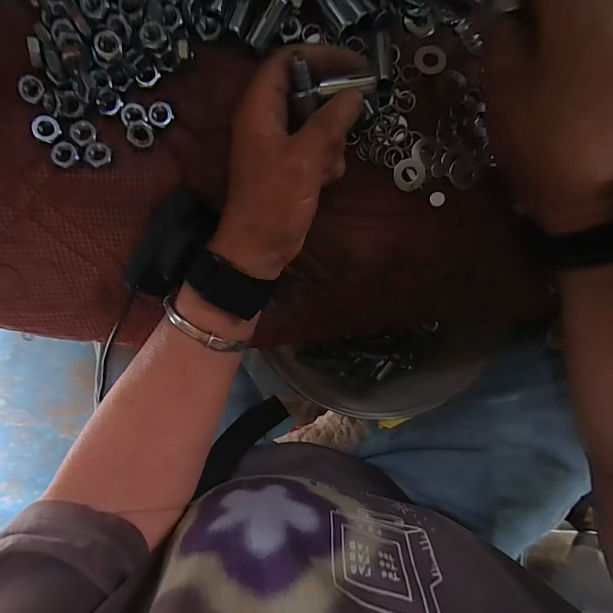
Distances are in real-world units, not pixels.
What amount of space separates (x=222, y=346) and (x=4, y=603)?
15.4 centimetres

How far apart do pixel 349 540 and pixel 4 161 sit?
1.058 ft

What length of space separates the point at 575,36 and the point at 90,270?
1.001 feet

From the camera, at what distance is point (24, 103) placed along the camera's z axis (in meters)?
0.238

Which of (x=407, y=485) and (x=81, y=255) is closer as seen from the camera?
(x=81, y=255)

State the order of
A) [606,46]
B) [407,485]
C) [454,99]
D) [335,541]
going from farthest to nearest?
1. [407,485]
2. [454,99]
3. [335,541]
4. [606,46]

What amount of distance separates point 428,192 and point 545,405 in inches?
8.26

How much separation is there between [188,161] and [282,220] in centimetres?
9.5

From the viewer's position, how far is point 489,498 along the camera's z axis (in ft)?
1.095

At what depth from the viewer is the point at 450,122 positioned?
0.253 metres

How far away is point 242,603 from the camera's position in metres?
0.177

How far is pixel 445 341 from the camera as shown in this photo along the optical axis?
50.3 centimetres

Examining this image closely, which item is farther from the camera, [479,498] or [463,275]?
[479,498]

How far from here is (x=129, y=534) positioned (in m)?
0.209

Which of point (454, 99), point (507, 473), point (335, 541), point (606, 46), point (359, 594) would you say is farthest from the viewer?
point (507, 473)

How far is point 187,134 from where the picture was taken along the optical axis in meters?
0.248

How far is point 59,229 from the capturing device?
25.1 cm

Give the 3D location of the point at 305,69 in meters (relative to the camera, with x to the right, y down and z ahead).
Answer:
(-0.001, -0.125, 0.196)

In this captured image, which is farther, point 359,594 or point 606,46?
point 359,594

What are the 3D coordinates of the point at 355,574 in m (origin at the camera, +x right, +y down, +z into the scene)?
(0.027, 0.147, 0.203)

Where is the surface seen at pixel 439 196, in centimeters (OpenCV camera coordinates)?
(9.2, -7.6, 25.7)

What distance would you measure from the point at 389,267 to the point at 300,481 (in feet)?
0.551

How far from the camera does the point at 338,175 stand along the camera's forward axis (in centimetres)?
23.6
